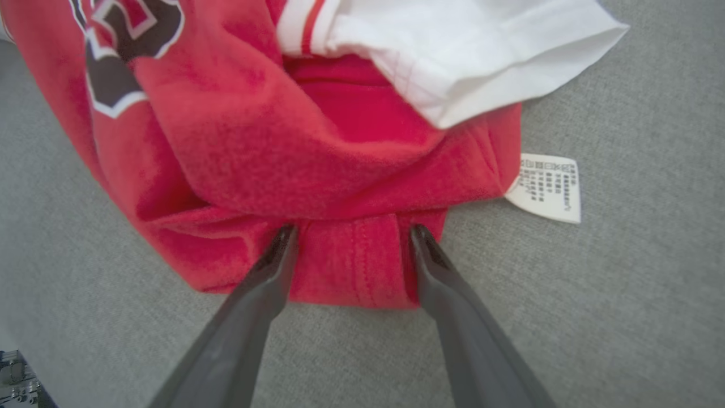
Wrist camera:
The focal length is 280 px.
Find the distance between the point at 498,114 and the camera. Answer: 88mm
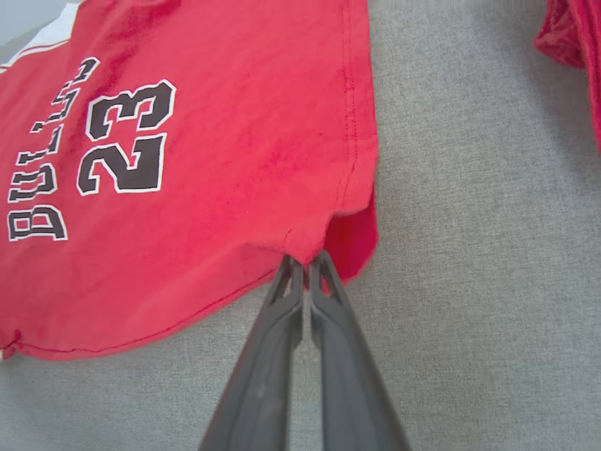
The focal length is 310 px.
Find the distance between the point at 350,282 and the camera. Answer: 160mm
